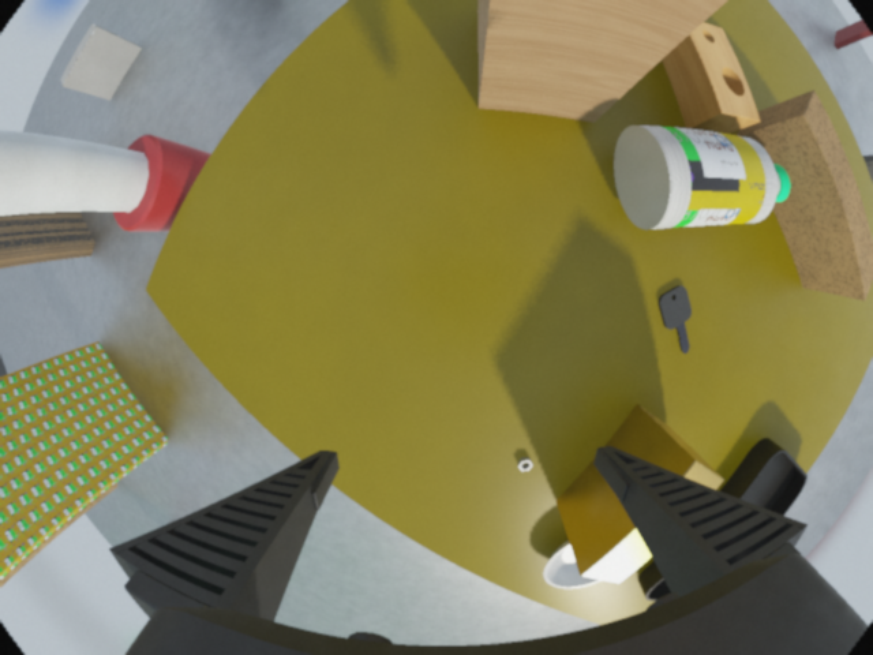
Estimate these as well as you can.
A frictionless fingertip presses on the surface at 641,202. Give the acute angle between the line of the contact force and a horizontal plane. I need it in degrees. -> 0
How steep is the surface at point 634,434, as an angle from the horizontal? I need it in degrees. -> 90
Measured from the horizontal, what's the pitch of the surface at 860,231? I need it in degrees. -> 1
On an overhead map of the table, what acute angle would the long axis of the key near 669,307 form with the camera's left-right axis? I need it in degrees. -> 63
